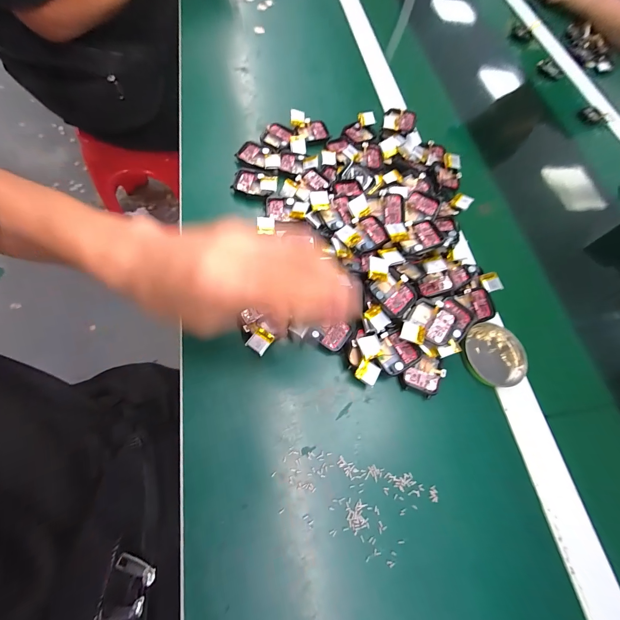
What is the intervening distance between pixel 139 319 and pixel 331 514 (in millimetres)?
1051

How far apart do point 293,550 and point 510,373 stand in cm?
26.3

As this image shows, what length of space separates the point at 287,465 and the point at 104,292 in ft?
3.53

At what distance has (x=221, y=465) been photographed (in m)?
0.24

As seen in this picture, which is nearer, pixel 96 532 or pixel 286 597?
pixel 286 597

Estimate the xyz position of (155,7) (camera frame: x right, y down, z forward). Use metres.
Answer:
(-0.269, -0.527, 0.515)

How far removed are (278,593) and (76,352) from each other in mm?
1089

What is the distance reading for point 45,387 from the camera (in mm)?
314

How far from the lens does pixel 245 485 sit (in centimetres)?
23.7

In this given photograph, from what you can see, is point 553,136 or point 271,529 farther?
point 553,136

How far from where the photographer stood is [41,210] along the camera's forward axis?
0.745 feet

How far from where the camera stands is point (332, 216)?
0.32 metres

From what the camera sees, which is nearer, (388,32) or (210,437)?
(210,437)

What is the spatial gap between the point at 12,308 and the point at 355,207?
3.915 ft

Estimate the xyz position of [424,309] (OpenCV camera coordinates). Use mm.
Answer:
(114, 0, 293)

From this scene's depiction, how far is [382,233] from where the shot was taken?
0.986 feet

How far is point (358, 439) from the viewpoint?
0.26 metres

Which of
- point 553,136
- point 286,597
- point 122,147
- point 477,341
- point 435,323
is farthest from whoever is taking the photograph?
point 553,136

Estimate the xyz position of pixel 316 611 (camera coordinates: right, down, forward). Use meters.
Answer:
(0.005, 0.214, 0.210)

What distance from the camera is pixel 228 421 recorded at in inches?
10.27

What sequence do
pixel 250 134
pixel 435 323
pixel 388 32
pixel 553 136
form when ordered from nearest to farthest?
pixel 435 323 < pixel 250 134 < pixel 553 136 < pixel 388 32

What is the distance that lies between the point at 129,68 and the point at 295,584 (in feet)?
2.61

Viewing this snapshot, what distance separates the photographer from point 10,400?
29.5cm
